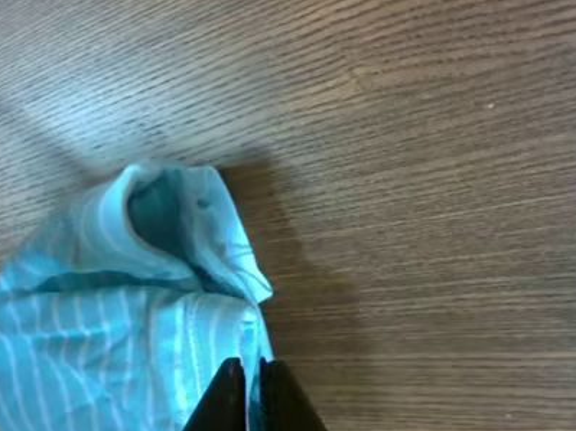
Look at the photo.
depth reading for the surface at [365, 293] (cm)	17
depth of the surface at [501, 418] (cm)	16
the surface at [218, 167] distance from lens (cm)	19
